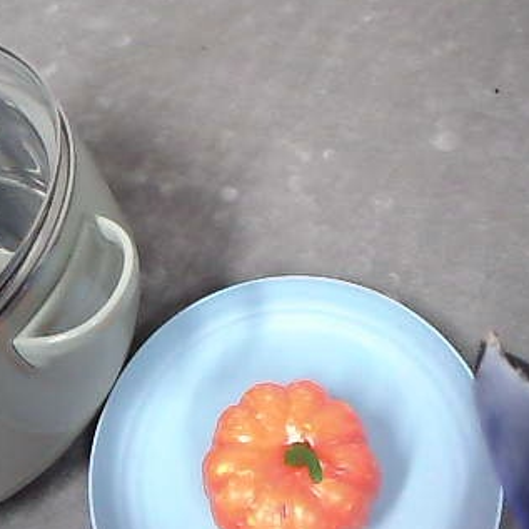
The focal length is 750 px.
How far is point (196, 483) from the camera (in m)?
0.387
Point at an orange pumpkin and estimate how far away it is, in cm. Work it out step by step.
Pixel: (289, 469)
Edges: (204, 475), (379, 468)
Size in pixels = √((379 − 204)² + (475 − 468)²) = 175 px
Real size ≈ 7.7 cm
Distance = focal length × real size ÷ size in pixels = 750 × 7.7 ÷ 175 = 33.0 cm
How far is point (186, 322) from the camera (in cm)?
42.1
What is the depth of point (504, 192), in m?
0.459
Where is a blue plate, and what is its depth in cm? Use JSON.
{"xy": [337, 334], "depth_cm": 41.7}
